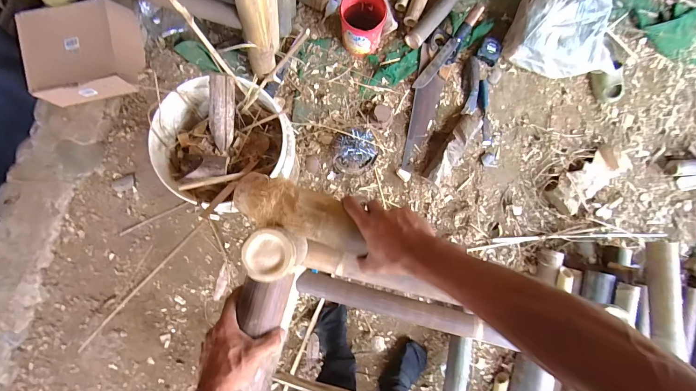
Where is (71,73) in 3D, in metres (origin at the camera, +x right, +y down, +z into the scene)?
(-0.830, -0.368, 0.911)

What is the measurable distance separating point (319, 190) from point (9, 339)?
3.335 ft

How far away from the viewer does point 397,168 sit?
3.451ft

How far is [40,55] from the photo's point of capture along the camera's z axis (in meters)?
0.88

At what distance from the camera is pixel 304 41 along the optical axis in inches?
41.50

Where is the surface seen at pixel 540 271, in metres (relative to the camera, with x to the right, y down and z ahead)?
(0.633, 0.250, 1.007)

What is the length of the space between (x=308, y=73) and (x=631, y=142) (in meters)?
1.15

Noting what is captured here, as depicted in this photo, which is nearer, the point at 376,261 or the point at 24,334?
the point at 376,261

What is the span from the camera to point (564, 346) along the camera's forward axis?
253 millimetres

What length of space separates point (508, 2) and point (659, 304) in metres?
1.06

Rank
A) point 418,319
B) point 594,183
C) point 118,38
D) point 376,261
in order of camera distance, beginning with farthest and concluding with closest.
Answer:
point 594,183, point 118,38, point 418,319, point 376,261

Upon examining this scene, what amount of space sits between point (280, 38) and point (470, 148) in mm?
749

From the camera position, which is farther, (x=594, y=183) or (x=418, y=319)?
(x=594, y=183)

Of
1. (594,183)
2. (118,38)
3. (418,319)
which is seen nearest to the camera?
(418,319)

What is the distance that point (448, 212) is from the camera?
3.456ft

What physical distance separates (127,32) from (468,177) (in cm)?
119.9

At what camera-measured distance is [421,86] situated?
1.05 meters

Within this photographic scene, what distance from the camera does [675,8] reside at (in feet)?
3.55

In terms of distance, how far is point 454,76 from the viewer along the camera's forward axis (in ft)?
3.50

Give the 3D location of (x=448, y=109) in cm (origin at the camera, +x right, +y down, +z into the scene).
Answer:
(35.1, -30.2, 106.6)

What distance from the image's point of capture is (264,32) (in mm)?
845

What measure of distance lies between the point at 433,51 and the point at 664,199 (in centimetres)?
94.5
